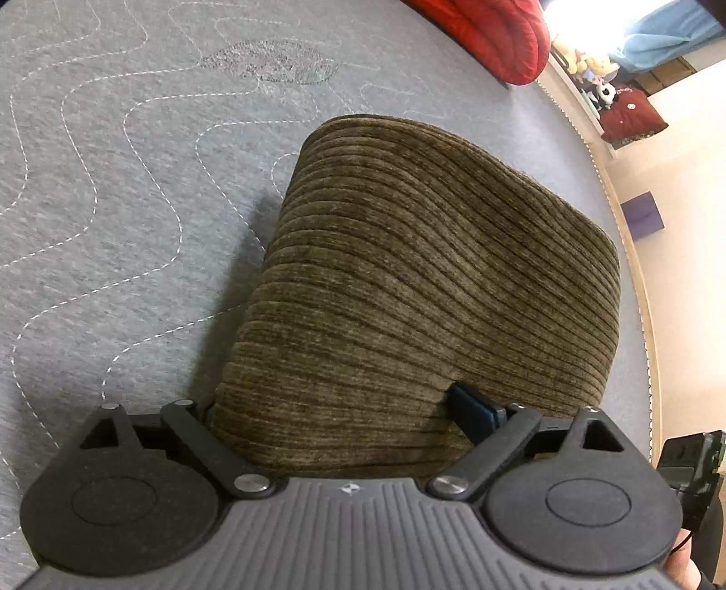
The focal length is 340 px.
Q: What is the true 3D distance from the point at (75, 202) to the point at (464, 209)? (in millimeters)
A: Close to 167 millimeters.
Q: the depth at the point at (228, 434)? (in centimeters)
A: Estimated at 10 centimeters.
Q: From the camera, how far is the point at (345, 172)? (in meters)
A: 0.12 meters.
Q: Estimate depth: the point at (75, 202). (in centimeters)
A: Roughly 10 centimeters.
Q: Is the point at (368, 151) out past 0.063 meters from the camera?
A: Yes.
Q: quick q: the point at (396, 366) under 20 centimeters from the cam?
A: Yes.
